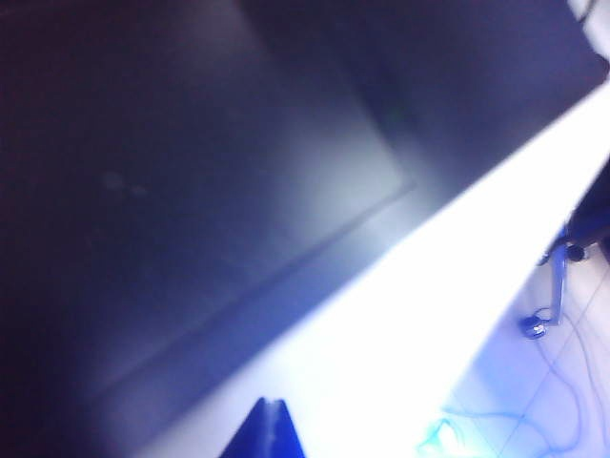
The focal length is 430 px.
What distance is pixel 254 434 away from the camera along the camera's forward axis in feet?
0.271

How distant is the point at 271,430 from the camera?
85mm
